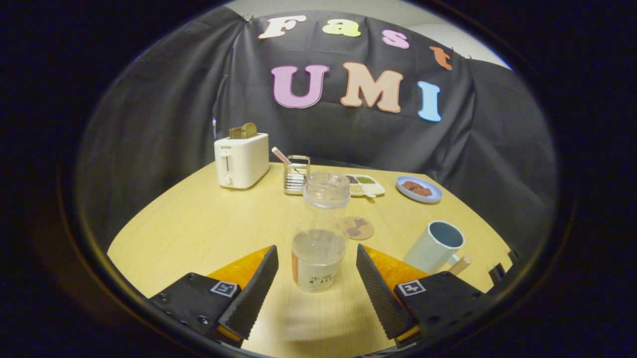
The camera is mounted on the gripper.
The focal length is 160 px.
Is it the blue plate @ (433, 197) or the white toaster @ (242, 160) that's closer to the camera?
The white toaster
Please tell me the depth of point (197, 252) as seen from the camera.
20.7 cm
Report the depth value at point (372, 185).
53.6 cm
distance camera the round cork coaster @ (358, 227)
33.6 cm
